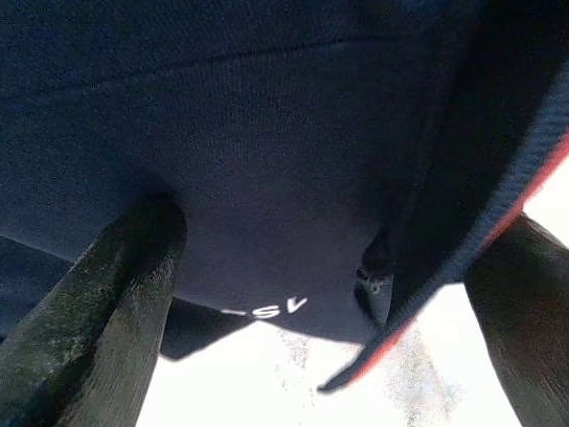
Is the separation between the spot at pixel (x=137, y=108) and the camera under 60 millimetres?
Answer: No
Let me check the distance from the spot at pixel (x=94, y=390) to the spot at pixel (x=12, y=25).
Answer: 55 millimetres
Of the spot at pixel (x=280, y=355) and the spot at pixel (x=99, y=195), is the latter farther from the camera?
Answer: No
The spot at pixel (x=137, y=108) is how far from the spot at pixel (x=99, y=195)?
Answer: 27 millimetres
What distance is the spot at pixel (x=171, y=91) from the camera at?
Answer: 75 millimetres
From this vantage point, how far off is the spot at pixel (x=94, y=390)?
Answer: 58 millimetres
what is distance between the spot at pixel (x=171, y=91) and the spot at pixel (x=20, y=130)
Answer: 28 millimetres
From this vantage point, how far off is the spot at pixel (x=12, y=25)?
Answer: 63 millimetres
